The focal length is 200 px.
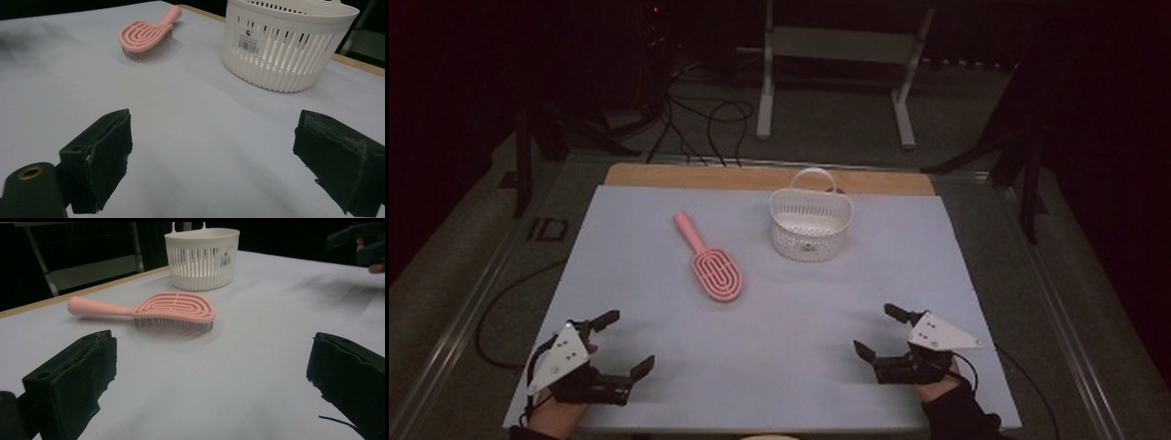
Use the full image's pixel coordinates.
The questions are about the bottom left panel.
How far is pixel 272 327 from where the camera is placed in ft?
0.939

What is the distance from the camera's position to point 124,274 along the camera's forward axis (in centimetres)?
189.7

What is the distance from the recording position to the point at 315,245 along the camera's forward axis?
2.067 feet

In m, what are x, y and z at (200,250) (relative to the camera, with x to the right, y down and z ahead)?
(0.014, -0.146, 0.356)

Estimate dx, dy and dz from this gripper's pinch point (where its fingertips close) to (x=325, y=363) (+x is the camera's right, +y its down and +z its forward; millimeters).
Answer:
(45, 6, -33)

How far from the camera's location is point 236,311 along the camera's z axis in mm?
329

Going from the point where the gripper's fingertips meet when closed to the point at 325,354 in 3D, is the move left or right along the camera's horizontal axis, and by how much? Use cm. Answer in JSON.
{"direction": "right", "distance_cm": 4.5}

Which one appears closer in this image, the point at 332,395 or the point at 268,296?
the point at 332,395

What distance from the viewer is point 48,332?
0.293 meters

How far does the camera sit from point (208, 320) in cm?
25.7

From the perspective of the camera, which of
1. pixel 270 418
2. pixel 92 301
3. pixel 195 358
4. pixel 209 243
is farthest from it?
pixel 209 243

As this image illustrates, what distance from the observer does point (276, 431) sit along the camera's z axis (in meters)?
0.157

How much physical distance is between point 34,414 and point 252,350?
0.728 ft

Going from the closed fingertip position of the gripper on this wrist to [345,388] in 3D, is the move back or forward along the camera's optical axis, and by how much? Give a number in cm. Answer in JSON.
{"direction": "back", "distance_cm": 4.0}

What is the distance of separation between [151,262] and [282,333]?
191.8 centimetres

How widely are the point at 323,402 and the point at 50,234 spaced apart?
5.986 feet

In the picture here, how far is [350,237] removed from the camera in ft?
1.134

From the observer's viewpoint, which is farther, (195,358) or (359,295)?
(359,295)

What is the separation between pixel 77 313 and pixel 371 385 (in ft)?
1.129

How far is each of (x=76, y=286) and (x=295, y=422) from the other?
187.8 centimetres

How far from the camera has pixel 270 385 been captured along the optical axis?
196 mm

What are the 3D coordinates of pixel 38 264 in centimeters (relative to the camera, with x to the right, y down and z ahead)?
(-112.5, -48.9, 142.7)

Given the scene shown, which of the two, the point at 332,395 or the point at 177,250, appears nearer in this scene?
the point at 332,395

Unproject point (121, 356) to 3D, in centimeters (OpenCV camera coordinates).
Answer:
(-8.8, 3.0, 24.2)

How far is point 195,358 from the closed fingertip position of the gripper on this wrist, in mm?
123

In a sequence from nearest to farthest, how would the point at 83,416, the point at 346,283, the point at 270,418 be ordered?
the point at 83,416
the point at 270,418
the point at 346,283

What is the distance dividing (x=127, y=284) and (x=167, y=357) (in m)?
0.297
